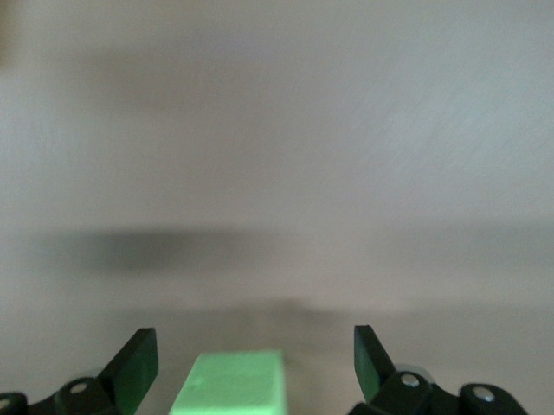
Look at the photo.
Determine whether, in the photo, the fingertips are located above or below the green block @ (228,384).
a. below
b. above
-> b. above
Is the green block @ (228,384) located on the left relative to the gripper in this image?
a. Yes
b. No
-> a. Yes
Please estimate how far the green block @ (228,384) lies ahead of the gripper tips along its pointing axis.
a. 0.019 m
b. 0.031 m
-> b. 0.031 m
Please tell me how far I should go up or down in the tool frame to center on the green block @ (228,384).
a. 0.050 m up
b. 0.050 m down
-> b. 0.050 m down
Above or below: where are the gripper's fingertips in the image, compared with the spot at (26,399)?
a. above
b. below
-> a. above
